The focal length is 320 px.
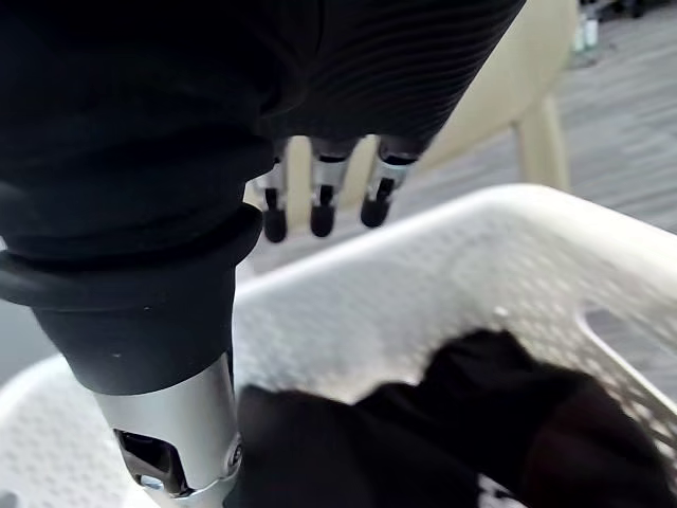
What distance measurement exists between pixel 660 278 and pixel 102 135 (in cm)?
18.3

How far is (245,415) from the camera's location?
9.25 inches

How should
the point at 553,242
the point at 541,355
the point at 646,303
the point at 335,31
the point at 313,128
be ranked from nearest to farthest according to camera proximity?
the point at 335,31 < the point at 313,128 < the point at 646,303 < the point at 553,242 < the point at 541,355

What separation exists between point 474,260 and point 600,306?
69mm

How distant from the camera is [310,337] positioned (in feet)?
0.789

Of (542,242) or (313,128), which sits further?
(542,242)

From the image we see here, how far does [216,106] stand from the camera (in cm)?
4.7

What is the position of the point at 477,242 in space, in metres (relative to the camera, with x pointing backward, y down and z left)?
(-0.203, -0.015, -0.094)

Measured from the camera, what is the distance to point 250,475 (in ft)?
0.613

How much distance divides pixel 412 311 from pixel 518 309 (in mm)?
69

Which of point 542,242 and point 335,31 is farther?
point 542,242

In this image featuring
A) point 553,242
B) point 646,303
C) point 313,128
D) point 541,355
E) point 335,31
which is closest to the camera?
point 335,31

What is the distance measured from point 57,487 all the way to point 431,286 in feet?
1.023

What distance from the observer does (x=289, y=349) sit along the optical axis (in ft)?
0.806

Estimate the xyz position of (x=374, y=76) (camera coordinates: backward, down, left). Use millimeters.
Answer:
(-64, -38, -9)

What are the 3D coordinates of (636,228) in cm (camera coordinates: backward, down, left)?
(-14.1, -1.7, -13.6)

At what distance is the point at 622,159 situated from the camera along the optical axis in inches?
40.56

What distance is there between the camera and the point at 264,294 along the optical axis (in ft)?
0.740

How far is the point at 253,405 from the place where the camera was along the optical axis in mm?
246

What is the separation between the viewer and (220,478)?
0.273 feet

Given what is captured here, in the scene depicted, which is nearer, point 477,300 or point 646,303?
point 646,303

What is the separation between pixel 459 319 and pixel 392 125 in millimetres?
183

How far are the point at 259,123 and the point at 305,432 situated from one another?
0.204 meters
